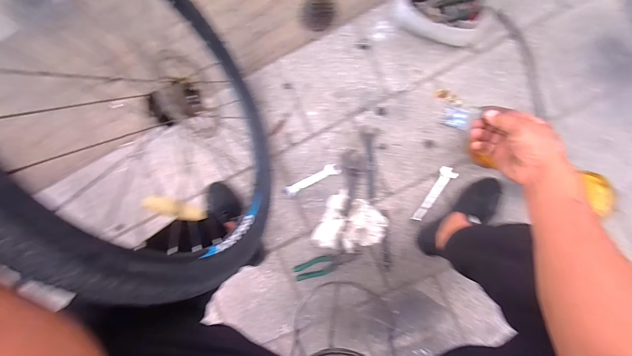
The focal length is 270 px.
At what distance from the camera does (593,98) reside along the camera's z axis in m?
0.717

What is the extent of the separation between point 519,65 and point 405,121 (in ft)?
1.055

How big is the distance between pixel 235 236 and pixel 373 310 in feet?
1.614

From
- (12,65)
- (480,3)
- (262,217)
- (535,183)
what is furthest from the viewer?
(480,3)

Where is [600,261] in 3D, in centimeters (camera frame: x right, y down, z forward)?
(31.5, 9.2, 30.2)

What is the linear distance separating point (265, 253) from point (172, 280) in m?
0.465

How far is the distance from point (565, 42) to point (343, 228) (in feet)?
2.480

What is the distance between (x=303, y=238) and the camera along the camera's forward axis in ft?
2.677

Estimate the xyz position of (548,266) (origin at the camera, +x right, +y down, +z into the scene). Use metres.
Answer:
(0.288, 0.109, 0.339)

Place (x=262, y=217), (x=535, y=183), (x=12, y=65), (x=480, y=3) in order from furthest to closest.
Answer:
(x=480, y=3)
(x=262, y=217)
(x=535, y=183)
(x=12, y=65)

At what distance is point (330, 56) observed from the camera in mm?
782

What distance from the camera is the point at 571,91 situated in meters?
0.716

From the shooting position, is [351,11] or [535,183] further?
[351,11]

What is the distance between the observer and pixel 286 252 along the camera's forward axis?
81.6 cm

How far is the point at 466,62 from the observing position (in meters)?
0.754

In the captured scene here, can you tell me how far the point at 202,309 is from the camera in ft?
1.693

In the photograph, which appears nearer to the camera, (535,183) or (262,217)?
(535,183)

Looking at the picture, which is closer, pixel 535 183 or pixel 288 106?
pixel 535 183

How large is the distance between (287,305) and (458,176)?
61.7 cm

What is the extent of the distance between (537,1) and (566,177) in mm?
584

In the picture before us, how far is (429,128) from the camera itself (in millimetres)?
756

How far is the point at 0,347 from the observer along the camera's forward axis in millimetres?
238

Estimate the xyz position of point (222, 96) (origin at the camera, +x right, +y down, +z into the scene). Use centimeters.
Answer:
(-27.3, -23.8, 79.9)
